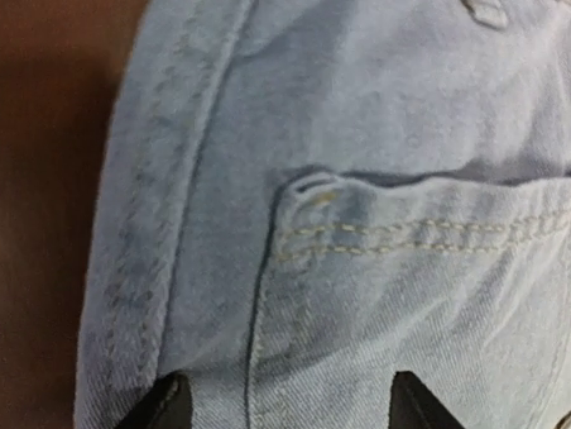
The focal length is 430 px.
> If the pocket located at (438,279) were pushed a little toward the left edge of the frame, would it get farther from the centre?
No.
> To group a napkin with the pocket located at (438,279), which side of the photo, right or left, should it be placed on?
Right.
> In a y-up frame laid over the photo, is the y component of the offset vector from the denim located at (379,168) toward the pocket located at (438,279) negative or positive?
Negative.
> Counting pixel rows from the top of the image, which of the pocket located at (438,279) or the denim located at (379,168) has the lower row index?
The denim.
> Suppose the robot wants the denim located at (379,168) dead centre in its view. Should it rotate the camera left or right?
Right.
